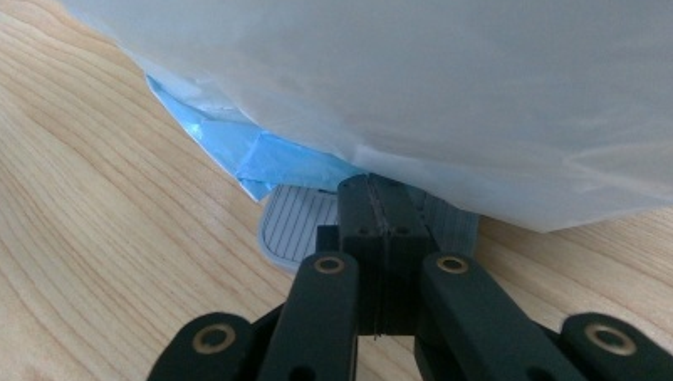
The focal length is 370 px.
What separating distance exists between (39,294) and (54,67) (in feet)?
0.529

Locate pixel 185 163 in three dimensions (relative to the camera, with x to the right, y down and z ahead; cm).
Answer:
(-6.6, -1.2, 16.0)

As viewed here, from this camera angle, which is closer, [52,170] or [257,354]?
[257,354]

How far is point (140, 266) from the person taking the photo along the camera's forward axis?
0.432 ft

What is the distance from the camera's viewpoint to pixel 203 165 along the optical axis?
15.8cm

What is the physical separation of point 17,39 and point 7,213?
0.563 feet

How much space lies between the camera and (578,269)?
0.112 m

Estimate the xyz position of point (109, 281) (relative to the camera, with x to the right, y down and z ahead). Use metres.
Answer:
(-0.081, 0.032, 0.130)

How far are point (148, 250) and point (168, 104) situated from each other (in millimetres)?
59

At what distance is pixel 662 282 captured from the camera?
4.20 inches

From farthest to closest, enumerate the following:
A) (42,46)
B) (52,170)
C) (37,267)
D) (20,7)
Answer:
(20,7)
(42,46)
(52,170)
(37,267)

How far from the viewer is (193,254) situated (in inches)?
5.20

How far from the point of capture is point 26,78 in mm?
220

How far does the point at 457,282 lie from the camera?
0.210ft

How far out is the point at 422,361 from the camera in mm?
71

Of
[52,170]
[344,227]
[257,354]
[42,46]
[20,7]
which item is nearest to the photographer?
[257,354]

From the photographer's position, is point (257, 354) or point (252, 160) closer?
point (257, 354)

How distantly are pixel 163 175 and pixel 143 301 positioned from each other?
2.21 inches

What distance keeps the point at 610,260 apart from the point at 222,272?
125 mm

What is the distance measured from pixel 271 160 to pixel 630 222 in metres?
0.117

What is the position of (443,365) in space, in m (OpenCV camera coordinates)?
(0.019, 0.031, 0.065)

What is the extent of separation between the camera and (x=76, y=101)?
0.198 metres

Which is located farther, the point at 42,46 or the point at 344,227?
the point at 42,46
